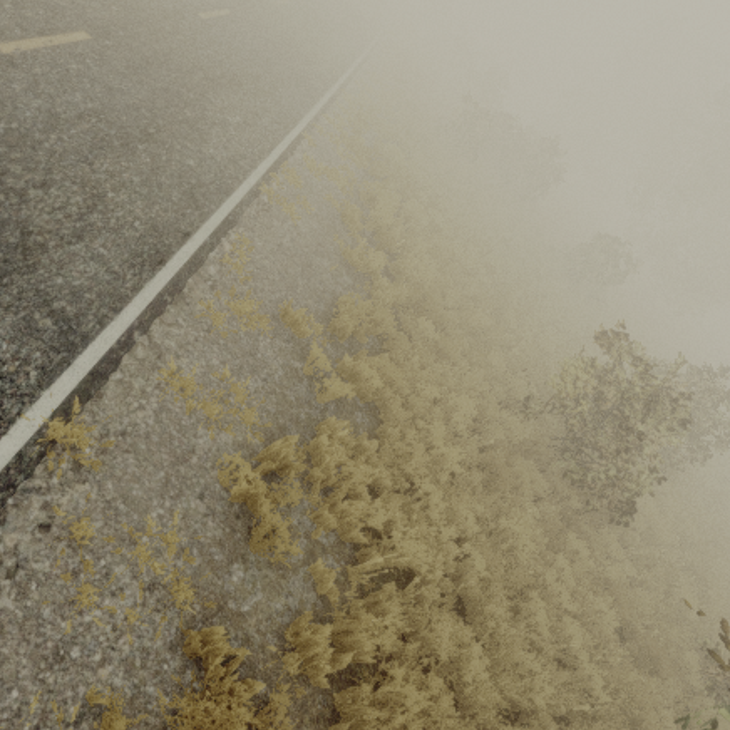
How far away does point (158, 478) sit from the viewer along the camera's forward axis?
5.22 meters

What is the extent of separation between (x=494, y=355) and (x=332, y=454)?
657 cm

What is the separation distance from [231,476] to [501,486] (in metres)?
5.30

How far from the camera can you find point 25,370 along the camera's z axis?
457 centimetres

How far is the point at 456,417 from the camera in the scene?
960 cm

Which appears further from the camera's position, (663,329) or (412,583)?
(663,329)

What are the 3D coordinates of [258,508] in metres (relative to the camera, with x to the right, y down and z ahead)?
(-1.10, 1.42, 5.56)

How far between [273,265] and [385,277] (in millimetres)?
2875

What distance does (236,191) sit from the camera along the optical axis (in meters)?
8.92

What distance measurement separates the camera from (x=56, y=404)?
4.66m

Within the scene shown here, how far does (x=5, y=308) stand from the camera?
15.4ft

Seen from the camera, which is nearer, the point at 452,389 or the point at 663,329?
the point at 452,389

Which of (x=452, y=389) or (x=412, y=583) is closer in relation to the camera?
(x=412, y=583)

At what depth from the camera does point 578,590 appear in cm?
950

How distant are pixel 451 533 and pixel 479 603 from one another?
90 centimetres

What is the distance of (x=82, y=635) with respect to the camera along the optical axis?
4111 mm

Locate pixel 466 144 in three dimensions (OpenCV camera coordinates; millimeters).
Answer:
(4955, -10952, 25959)

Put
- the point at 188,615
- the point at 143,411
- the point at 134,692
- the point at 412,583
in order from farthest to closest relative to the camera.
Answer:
the point at 412,583 > the point at 143,411 > the point at 188,615 > the point at 134,692

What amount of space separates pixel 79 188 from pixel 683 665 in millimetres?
12331

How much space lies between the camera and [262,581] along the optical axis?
18.0ft

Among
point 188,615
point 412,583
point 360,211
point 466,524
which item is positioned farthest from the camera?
point 360,211

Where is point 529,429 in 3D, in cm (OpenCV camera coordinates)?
(328, 123, 1148)
